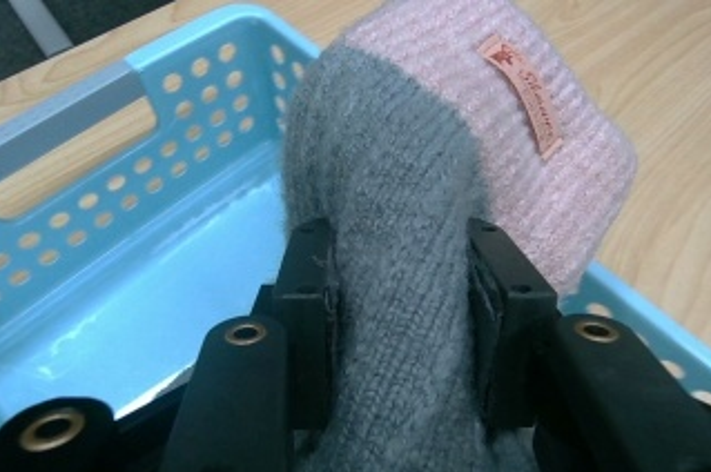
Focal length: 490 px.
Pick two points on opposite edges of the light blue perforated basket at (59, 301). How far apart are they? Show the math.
Physical size ≈ 12.7 cm
Edges: (9, 122), (157, 386)
Size in pixels = √((157 - 9)² + (386 - 122)²) = 303 px
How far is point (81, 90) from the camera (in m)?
0.200
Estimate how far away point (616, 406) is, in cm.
6.0
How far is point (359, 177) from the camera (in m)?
0.101
